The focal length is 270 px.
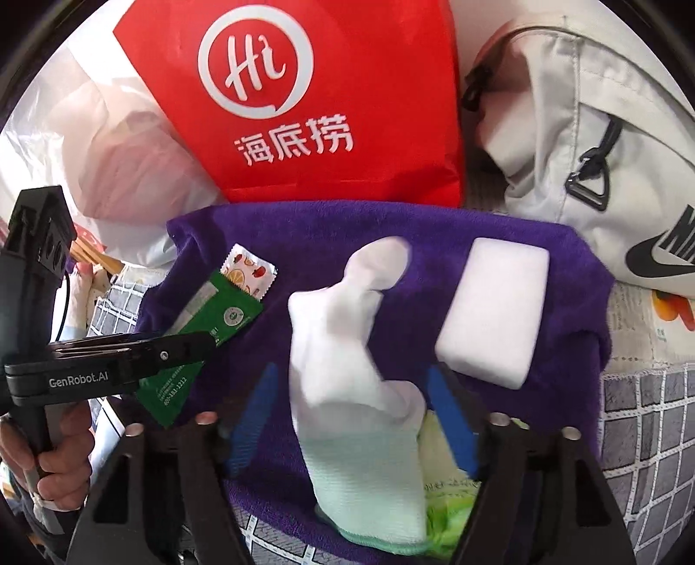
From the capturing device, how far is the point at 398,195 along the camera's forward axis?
0.582ft

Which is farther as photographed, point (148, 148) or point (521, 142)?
point (148, 148)

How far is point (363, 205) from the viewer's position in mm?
185

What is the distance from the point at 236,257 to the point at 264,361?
107 mm

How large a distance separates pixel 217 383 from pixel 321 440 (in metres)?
0.116

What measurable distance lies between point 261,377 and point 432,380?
69mm

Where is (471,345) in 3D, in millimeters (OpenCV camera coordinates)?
(58, 24, 121)

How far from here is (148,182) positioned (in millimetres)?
193

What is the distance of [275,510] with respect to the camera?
0.339 ft

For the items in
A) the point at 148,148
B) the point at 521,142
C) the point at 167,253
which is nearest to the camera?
the point at 521,142

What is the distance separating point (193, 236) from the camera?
0.227 metres

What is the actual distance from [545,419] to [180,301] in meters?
0.289

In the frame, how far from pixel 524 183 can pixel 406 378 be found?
160 mm

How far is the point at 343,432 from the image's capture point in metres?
0.099

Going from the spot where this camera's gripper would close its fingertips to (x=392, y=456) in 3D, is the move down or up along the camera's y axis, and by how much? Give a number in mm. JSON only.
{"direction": "down", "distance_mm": 31}

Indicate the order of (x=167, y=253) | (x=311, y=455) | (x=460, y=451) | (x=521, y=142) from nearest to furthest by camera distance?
(x=460, y=451) → (x=311, y=455) → (x=521, y=142) → (x=167, y=253)

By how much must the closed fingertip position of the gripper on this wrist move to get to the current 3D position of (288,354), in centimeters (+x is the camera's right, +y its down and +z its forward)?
(-4.5, 0.3, 4.5)

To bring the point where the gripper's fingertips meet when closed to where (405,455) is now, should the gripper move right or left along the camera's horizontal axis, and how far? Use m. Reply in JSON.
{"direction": "right", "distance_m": 0.021}

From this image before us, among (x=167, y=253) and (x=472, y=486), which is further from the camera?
(x=167, y=253)

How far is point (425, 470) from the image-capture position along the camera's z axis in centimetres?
9.6

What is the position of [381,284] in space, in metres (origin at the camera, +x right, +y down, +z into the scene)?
(0.013, -0.005, 0.125)

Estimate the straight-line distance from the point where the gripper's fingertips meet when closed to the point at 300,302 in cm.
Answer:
4.3

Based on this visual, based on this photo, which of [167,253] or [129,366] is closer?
[129,366]

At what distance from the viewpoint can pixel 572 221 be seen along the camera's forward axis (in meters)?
0.126

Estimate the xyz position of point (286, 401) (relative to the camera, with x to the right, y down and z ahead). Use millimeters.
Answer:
(-42, 67, 157)

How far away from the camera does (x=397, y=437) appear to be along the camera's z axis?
0.335 feet

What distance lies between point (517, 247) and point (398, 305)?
0.279ft
